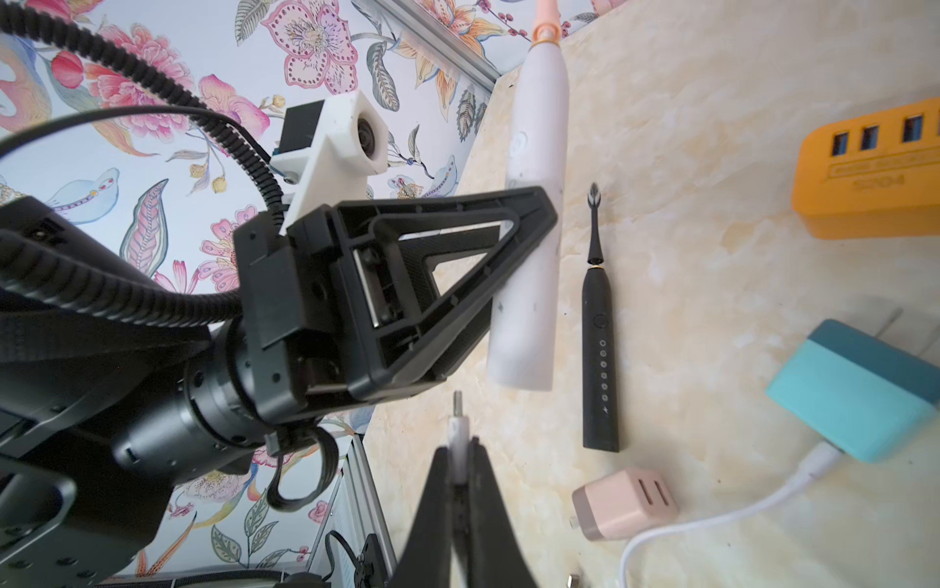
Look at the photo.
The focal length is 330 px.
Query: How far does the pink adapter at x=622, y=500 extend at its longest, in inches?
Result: About 2.3 inches, I think.
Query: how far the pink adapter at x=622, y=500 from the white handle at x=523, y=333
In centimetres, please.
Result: Approximately 14.9 centimetres.
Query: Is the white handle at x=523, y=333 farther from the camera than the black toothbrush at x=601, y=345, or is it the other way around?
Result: The black toothbrush, it's more distant.
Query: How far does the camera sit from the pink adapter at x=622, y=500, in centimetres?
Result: I'd estimate 19.0 centimetres.
